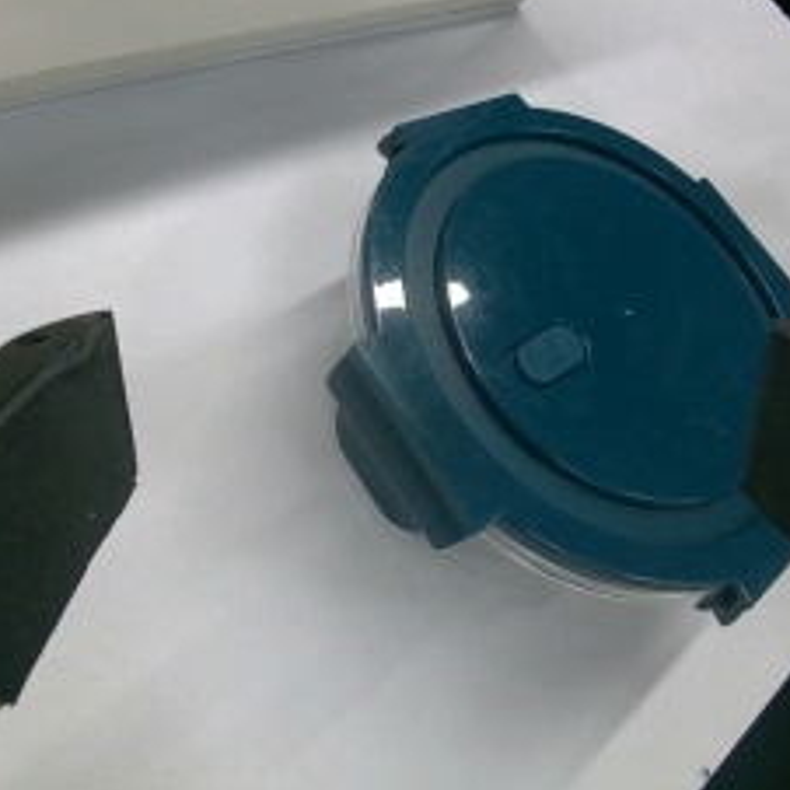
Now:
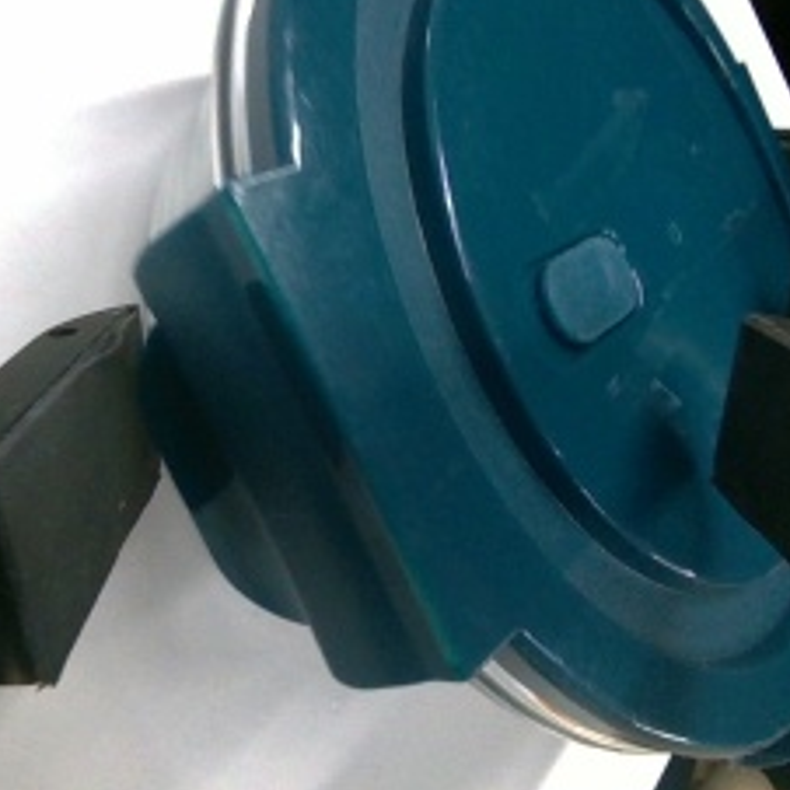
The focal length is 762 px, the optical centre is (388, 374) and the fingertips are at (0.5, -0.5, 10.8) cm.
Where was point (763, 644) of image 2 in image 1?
[707, 541]
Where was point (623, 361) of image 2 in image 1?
[574, 389]
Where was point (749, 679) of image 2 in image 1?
[692, 555]
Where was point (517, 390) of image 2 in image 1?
[512, 410]
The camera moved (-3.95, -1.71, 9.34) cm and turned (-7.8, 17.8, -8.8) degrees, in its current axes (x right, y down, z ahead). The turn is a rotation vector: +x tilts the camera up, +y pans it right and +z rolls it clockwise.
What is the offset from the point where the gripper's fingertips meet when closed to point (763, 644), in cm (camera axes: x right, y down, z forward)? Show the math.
In image 1: (707, 541)
Lens distortion: small
With the camera's turn undone = (707, 541) rotated by (7.8, -17.8, 8.8) degrees = (432, 452)
Disparity in x = 432 - 763 = -331 px
Pixels from centre = 432 - 388 = 44 px
Depth = (focal length * move right - pixels from centre * move ahead) / disparity = (762 * (-3.95) - 44 * 9.34) / (-331) = (-3009.9 - 410.96) / (-331) = -3420.86 / (-331) = 10.3 cm
Right of the camera = (x - centre x) * depth / focal length = (763 - 388) * 10.3 / 762 = 5.1 cm
Down from the camera = (y - centre y) * depth / focal length = (644 - 374) * 10.3 / 762 = 3.6 cm
From the fingertips = (right, down, depth) - fingertips = (5.1, 3.6, 10.3) - (0.5, -0.5, 10.8) = (4.6, 4.1, -0.5) cm
Between the fingers? no
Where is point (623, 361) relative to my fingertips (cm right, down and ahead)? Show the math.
In image 1: (574, 389)
Lens distortion: small
With the camera's turn undone = (574, 389) rotated by (7.8, -17.8, 8.8) degrees = (338, 295)
Disparity in x = 338 - 623 = -285 px
Pixels from centre = 338 - 388 = -50 px
Depth = (focal length * move right - pixels from centre * move ahead) / disparity = (762 * (-3.95) - (-50) * 9.34) / (-285) = (-3009.9 - (-467)) / (-285) = -2542.9 / (-285) = 8.9 cm
Right of the camera = (x - centre x) * depth / focal length = (623 - 388) * 8.9 / 762 = 2.7 cm
Down from the camera = (y - centre y) * depth / focal length = (361 - 374) * 8.9 / 762 = -0.2 cm
From the fingertips = (right, down, depth) - fingertips = (2.7, -0.2, 8.9) - (0.5, -0.5, 10.8) = (2.2, 0.3, -1.9) cm
Between the fingers? maybe
